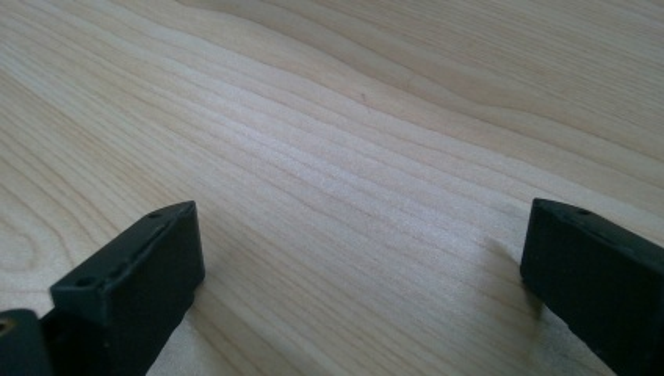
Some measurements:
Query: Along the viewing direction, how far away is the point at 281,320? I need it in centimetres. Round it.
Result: 9 centimetres
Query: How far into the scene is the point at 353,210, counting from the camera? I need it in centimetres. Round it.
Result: 11 centimetres
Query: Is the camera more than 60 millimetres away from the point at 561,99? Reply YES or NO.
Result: YES
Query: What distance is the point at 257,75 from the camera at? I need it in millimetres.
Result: 131 millimetres
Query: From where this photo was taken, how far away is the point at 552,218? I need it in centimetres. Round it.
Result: 7 centimetres
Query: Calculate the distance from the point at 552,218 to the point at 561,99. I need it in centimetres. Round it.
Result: 8 centimetres
